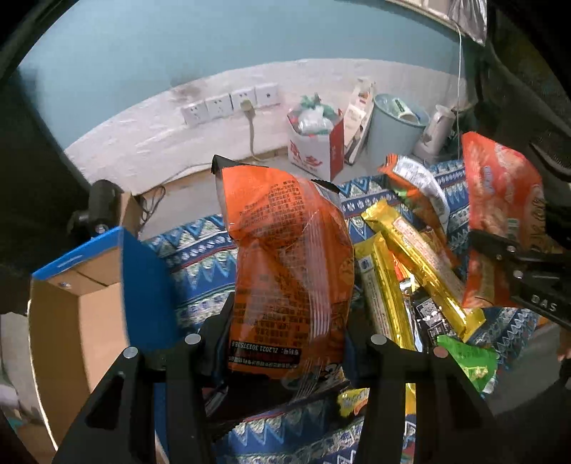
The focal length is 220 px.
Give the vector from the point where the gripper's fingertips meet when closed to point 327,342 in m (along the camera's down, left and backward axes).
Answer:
(0.008, -0.018, 0.046)

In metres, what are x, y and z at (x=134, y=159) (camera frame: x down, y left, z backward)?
(-0.313, 0.576, -0.657)

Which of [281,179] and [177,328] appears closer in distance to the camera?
[281,179]

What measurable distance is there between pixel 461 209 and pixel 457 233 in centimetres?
6.4

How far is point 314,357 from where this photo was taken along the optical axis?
0.269 feet

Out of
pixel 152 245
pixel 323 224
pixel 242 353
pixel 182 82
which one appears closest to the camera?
pixel 242 353

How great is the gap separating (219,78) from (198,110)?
0.133 meters

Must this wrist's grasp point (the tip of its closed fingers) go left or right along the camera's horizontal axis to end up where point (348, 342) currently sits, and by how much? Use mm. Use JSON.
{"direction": "right", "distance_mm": 27}

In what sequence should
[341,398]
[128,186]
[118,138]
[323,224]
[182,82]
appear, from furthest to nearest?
1. [128,186]
2. [118,138]
3. [182,82]
4. [341,398]
5. [323,224]

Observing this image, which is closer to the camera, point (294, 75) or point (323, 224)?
point (323, 224)

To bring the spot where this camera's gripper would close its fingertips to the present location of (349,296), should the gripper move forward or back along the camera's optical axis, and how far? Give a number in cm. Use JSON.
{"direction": "back", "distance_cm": 3.7}

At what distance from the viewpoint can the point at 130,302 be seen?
15.5 cm

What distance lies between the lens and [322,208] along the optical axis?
0.103 meters

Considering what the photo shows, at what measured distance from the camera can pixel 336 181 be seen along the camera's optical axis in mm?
824

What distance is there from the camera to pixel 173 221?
0.775 metres

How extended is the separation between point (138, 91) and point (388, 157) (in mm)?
729

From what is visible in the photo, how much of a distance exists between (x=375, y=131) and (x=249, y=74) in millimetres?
516

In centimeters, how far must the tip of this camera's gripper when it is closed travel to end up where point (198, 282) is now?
16.9

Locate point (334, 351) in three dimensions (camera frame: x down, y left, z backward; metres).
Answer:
(0.048, -0.022, -0.085)

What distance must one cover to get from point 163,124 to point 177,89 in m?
0.138

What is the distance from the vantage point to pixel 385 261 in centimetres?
23.9

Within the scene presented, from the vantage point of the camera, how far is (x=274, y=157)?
889mm

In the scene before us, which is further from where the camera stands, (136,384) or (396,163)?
(396,163)

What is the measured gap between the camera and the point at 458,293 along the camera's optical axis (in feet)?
0.634

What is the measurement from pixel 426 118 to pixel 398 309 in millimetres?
825

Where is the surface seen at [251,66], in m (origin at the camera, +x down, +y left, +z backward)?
(-0.557, 0.104, -0.530)

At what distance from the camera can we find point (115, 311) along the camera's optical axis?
0.245 meters
